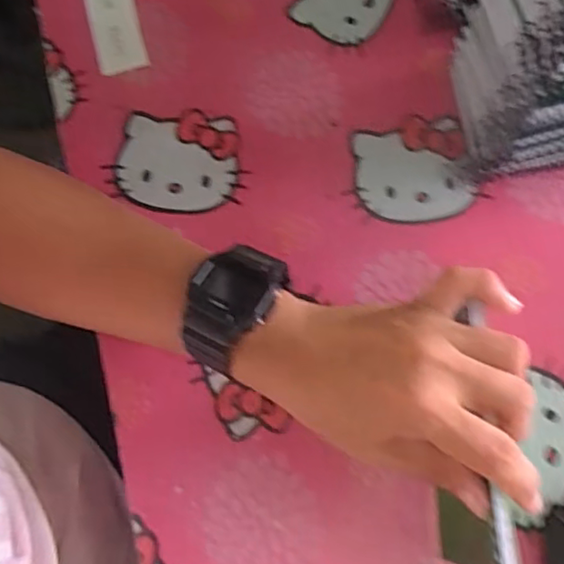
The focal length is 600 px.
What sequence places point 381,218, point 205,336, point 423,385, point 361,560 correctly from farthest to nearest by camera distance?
point 381,218
point 361,560
point 205,336
point 423,385

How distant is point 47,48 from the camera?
16.42 inches

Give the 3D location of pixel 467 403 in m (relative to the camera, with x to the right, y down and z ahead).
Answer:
(0.076, 0.050, 0.248)

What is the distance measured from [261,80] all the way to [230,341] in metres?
0.21

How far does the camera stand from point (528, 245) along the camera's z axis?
36.4cm

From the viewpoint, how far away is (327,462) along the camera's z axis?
0.34 metres

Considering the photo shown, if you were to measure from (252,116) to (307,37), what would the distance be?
2.95 inches

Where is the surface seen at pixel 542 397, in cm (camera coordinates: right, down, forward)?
(14.8, 6.5, 34.1)

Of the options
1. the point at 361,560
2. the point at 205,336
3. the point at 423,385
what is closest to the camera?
the point at 423,385

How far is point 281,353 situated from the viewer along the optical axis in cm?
28.0

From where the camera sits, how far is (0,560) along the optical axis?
0.965 feet

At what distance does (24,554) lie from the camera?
317mm

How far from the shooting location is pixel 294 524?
33.2 cm

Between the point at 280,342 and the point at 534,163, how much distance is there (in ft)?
0.65

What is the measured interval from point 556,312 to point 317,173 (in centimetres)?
16.8

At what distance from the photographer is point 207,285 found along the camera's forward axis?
281 mm

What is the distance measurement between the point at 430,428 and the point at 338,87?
0.806ft

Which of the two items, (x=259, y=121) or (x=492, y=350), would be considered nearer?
(x=492, y=350)

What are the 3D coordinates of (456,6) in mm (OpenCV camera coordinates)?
(118, -187, 393)

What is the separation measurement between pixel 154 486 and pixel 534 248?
26.2cm

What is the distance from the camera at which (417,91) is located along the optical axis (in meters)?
0.39

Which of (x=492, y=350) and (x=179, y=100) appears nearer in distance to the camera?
(x=492, y=350)

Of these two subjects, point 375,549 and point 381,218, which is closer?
point 375,549
